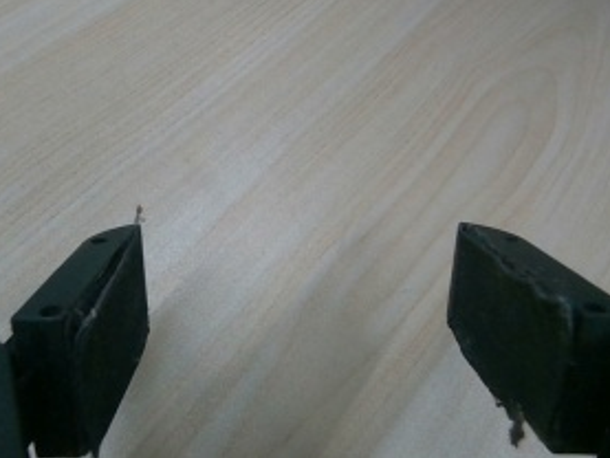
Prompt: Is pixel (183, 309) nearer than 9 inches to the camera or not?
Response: Yes.

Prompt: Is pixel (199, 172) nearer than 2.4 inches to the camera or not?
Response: No.

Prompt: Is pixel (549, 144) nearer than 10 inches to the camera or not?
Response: Yes.

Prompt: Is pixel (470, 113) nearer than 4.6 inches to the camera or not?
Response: No.

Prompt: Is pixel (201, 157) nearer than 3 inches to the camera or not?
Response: No.

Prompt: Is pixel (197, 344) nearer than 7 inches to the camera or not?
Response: Yes.

